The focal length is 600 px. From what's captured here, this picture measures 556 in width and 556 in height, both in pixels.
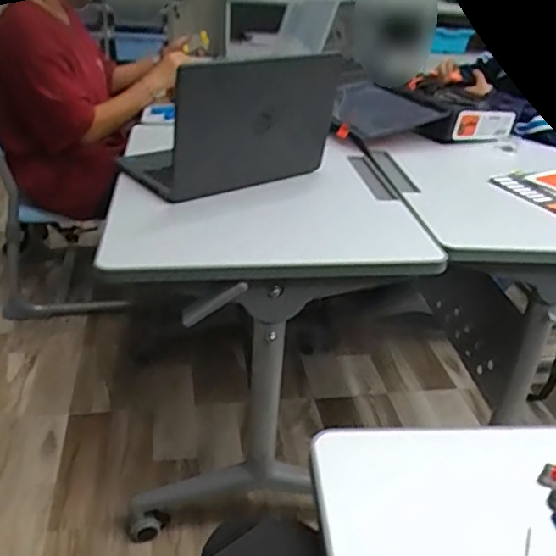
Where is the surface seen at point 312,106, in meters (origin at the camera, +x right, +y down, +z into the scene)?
(0.056, -0.279, 0.970)

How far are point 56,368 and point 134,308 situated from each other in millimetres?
271

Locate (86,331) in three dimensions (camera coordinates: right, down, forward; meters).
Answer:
(-0.550, 0.154, 1.708)

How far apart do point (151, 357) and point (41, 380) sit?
0.28m

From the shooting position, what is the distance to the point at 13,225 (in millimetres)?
1605

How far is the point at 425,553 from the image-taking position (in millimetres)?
492

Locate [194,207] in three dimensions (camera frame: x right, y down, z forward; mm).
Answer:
(-136, -116, 974)

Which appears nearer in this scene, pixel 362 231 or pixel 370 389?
pixel 362 231

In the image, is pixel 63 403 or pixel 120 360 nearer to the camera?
pixel 63 403

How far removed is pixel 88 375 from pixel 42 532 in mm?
481

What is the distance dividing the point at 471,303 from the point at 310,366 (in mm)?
603

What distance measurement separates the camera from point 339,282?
852 millimetres

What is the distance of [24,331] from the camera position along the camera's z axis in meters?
1.66

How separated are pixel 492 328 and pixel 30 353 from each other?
3.879ft

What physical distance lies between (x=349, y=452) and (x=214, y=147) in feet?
1.82

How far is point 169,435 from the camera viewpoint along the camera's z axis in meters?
1.36

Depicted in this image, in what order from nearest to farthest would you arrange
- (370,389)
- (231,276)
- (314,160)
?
(231,276)
(314,160)
(370,389)

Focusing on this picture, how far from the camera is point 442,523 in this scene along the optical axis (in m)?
0.50

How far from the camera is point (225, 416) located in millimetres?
1287

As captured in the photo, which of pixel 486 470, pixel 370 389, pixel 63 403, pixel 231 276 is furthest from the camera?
pixel 370 389

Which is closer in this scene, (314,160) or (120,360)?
(314,160)

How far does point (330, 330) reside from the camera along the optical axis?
177.3cm

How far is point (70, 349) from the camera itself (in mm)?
1661
